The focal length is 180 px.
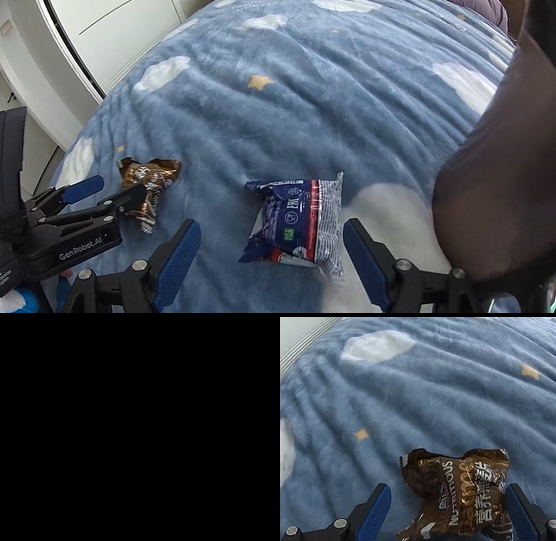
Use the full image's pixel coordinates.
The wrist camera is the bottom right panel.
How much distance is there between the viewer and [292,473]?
18.2cm

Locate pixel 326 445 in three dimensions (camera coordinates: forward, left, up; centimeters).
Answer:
(19.0, 10.5, -1.7)

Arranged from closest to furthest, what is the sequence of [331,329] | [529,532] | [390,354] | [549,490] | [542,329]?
1. [529,532]
2. [549,490]
3. [390,354]
4. [542,329]
5. [331,329]

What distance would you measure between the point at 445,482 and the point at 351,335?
385 mm

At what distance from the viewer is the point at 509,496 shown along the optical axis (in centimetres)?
9.7

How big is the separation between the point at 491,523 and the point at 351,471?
0.429ft

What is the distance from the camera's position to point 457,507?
0.352 ft

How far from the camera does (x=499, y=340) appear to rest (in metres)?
0.265

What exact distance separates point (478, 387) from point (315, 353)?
37.0 cm

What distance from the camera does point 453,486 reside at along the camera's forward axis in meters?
0.115

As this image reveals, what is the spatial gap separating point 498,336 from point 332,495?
0.337 m

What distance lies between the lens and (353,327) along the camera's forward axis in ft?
1.299

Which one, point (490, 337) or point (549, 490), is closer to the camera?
point (549, 490)

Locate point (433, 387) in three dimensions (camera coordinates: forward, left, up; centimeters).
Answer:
(20.9, -1.7, 4.8)

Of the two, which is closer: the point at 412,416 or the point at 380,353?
the point at 412,416

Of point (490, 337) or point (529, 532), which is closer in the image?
point (529, 532)

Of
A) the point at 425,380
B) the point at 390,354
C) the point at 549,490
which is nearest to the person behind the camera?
the point at 549,490

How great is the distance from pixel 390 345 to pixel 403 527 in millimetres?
275

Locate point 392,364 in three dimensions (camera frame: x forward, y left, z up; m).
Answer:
(0.251, 0.038, 0.093)

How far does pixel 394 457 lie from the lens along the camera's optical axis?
16.6cm

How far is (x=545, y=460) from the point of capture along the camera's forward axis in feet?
0.455

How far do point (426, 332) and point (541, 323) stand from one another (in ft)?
1.010

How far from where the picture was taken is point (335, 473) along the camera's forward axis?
0.550 feet
